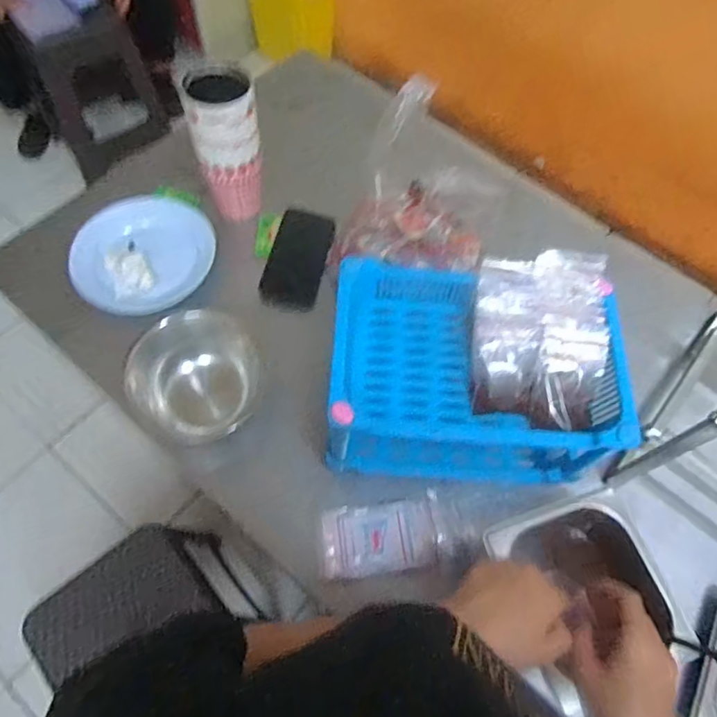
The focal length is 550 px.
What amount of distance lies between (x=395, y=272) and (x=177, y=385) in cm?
33.3

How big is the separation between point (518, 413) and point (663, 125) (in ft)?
5.99

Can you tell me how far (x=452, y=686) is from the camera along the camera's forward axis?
0.997ft

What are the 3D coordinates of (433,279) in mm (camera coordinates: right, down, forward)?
(85, -89, 621)

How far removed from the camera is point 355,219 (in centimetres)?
77.3

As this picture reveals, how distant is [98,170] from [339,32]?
1.11m

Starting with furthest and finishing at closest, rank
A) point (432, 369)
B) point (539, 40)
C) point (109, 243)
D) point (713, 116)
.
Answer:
point (539, 40), point (713, 116), point (109, 243), point (432, 369)

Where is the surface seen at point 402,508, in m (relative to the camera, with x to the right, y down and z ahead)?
(0.053, 0.182, 0.666)

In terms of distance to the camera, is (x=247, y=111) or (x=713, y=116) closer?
(x=247, y=111)

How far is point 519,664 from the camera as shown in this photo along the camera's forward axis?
1.402 ft

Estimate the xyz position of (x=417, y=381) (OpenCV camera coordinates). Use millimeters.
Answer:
(67, 25, 618)

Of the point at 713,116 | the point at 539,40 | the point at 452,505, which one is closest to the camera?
the point at 452,505

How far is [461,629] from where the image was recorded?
32.3 cm

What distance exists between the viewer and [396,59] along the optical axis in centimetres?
231.9

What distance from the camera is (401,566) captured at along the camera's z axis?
0.64 m

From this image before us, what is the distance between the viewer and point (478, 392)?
0.60 metres

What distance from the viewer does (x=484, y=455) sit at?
70.4cm

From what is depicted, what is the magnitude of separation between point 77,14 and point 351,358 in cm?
176.1

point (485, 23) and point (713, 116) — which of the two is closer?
point (713, 116)

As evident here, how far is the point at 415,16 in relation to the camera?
213.8 cm

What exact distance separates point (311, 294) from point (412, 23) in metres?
1.86

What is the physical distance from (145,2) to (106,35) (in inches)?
21.31

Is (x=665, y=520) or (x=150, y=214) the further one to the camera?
(x=150, y=214)
